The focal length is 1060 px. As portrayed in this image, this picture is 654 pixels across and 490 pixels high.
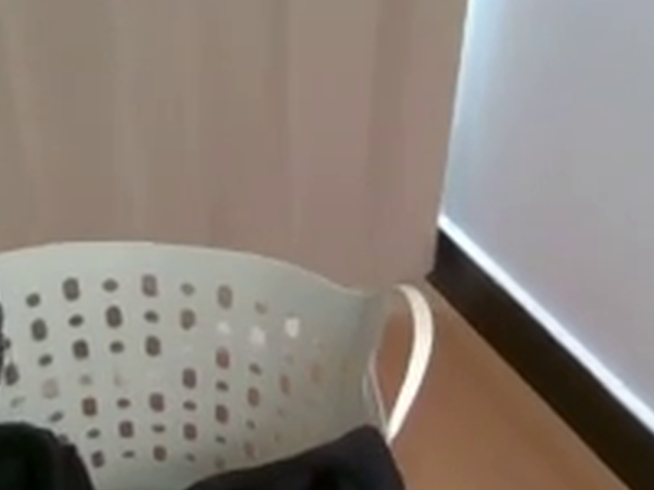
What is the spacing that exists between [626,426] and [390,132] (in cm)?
43.3

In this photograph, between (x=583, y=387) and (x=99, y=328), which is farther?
(x=583, y=387)

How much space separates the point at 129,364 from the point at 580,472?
50.5 centimetres

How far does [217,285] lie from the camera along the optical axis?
0.961m

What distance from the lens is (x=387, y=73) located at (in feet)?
4.023

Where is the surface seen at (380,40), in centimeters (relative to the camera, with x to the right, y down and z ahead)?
(6.1, -22.3, 120.1)

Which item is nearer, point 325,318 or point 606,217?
point 325,318

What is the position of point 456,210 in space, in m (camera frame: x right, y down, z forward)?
(0.166, -0.042, 1.369)

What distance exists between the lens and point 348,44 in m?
1.182

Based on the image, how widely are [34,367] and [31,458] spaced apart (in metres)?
0.333

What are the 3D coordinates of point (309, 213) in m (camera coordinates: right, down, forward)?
(-0.020, -0.036, 1.290)

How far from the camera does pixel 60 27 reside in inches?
39.75

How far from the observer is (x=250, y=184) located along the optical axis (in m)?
1.227

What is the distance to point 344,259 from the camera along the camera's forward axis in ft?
4.462

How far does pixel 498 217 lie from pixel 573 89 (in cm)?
21.9

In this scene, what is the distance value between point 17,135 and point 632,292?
64.1 centimetres

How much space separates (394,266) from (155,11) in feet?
1.634

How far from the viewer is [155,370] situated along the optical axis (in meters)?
1.014

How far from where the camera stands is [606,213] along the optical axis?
1.119 m

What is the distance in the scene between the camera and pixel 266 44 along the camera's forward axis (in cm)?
112.9
